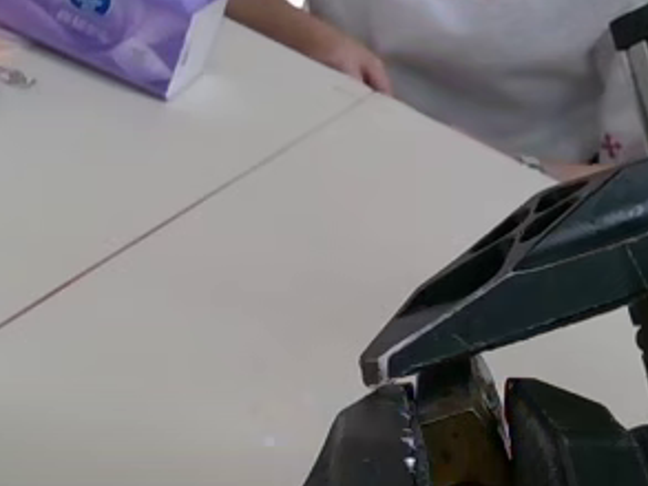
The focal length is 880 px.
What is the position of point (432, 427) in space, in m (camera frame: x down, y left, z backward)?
(0.020, -0.011, -0.091)

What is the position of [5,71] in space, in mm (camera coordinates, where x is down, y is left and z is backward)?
(-89, 167, -485)

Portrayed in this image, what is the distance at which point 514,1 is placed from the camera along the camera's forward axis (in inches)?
33.85

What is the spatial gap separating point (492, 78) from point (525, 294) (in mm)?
813

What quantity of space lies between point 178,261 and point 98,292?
50 millimetres

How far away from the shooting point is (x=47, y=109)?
1.542 feet

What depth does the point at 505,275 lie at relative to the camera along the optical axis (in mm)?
94

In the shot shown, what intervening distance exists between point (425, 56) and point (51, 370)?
2.179ft

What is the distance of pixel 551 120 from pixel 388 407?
847 mm

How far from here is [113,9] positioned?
523 millimetres

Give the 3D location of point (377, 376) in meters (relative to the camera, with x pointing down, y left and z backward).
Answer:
(0.014, -0.006, -0.093)

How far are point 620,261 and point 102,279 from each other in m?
0.276

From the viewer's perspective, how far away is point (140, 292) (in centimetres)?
35.1

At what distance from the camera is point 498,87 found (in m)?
0.879

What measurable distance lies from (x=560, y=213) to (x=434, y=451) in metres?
0.034

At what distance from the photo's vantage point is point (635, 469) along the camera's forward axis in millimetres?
72

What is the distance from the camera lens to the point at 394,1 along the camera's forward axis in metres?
0.888

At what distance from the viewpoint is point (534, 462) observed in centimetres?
7.9
